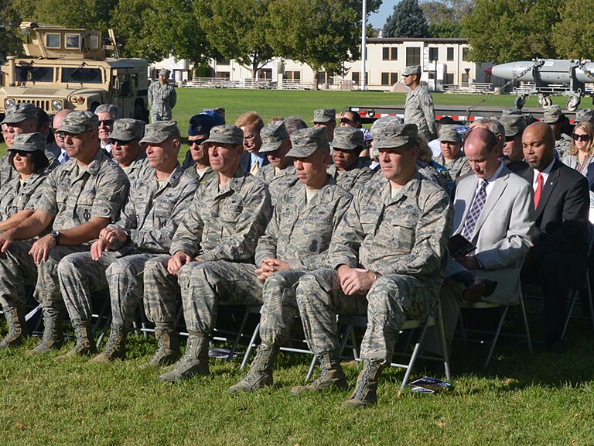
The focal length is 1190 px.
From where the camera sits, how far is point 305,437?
6173 mm

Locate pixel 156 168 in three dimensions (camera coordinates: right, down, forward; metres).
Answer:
(-1.03, -0.40, 8.80)

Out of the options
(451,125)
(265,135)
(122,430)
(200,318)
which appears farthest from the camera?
(451,125)

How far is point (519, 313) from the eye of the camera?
959 cm

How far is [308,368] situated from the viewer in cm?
769

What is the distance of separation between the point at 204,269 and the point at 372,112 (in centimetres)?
1442

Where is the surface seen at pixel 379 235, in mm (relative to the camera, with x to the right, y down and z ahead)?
(513, 80, 7408)

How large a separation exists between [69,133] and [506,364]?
346 cm

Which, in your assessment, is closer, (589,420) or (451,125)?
(589,420)

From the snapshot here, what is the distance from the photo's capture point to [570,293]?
336 inches

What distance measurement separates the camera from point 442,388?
23.6ft

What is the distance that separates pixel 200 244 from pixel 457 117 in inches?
654

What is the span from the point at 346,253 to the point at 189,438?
6.10ft

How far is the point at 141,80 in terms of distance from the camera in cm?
3339

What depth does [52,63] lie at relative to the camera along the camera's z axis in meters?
30.8

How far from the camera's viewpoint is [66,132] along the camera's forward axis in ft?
27.9

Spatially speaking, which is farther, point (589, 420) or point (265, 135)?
point (265, 135)

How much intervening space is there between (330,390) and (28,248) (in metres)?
2.56

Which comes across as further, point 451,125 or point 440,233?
point 451,125

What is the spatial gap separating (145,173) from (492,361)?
2.91 metres

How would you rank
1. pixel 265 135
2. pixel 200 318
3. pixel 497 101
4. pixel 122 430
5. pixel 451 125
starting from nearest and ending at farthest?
1. pixel 122 430
2. pixel 200 318
3. pixel 265 135
4. pixel 451 125
5. pixel 497 101

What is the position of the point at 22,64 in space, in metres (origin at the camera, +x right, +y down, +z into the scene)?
(-7.00, -4.04, 30.52)

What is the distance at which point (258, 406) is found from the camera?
6.75 meters
